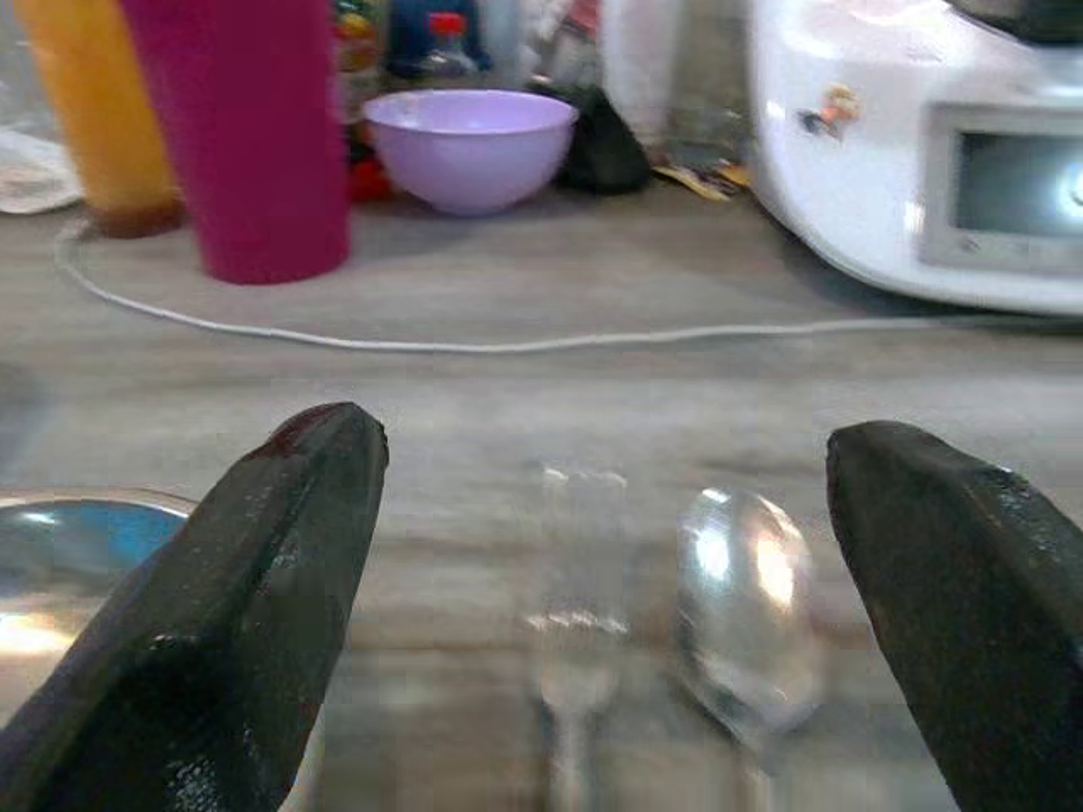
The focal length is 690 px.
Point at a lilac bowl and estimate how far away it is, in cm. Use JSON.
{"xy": [467, 151], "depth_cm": 41.2}
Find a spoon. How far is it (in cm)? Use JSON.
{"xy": [750, 652], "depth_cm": 16.2}
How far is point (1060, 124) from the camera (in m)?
0.332
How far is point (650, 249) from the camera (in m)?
0.422
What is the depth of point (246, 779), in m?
0.062
